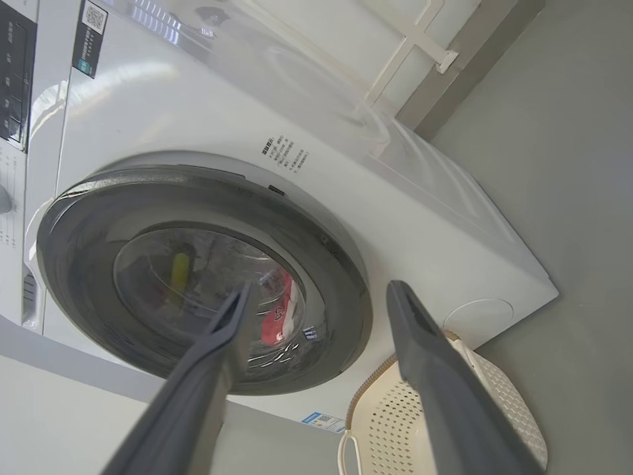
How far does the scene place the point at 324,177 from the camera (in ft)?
1.167

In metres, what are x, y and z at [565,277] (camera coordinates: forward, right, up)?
(0.485, 0.377, -0.061)

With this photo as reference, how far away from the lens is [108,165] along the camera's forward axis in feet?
1.169

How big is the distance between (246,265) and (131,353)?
0.796ft

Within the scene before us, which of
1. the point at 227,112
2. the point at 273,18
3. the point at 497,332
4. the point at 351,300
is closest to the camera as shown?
the point at 227,112

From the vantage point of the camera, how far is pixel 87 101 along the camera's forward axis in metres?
0.319

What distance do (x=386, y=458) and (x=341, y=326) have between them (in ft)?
0.904

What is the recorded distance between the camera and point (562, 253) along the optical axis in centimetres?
50.6

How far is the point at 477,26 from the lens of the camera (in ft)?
3.060

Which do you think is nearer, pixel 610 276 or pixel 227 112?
pixel 227 112

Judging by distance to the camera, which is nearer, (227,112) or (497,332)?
(227,112)

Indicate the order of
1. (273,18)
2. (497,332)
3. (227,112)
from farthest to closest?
1. (273,18)
2. (497,332)
3. (227,112)

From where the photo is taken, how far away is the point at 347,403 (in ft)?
2.147

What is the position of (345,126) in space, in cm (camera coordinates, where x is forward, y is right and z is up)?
(41.9, 3.8, 14.3)

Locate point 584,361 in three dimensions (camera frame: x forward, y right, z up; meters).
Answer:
(0.414, 0.350, -0.162)

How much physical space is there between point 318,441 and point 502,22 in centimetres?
121.9

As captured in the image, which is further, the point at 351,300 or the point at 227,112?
the point at 351,300

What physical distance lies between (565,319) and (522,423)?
17.0 centimetres

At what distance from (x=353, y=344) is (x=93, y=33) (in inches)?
17.87

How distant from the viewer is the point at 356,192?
14.41 inches

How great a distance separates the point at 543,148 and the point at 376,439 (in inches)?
25.06

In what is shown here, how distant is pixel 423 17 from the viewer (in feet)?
2.994

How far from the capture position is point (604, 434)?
1.182ft
